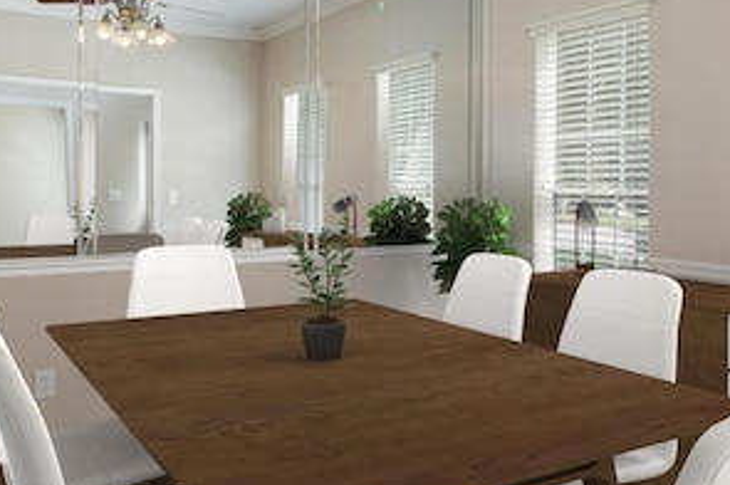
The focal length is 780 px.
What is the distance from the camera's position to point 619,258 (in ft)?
12.8

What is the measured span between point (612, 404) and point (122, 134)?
291 cm

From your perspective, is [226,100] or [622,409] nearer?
[622,409]

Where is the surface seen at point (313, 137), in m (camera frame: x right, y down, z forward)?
(-0.28, -0.60, 4.33)

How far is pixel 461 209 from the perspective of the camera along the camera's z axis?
439 cm

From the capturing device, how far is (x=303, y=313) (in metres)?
2.70

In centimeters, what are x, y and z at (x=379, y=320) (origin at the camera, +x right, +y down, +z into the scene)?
(6, 25, 257)

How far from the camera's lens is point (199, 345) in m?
2.18

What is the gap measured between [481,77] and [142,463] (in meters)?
3.39

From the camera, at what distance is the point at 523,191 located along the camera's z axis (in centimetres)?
448

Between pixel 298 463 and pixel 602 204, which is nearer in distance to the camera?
pixel 298 463

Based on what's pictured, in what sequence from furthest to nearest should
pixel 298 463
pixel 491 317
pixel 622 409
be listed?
1. pixel 491 317
2. pixel 622 409
3. pixel 298 463

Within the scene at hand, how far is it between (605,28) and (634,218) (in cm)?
101

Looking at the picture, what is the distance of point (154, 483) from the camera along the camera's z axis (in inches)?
82.1

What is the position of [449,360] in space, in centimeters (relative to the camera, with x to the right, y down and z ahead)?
(22, 29, 198)

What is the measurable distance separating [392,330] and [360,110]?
2328 mm

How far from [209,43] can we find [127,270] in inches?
48.5

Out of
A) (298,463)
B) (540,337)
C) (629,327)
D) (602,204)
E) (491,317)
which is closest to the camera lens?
(298,463)

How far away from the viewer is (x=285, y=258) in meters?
4.26

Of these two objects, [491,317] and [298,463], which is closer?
[298,463]

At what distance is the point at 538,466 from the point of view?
49.0 inches

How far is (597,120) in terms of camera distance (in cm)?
396

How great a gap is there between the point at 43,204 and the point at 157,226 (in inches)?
20.8
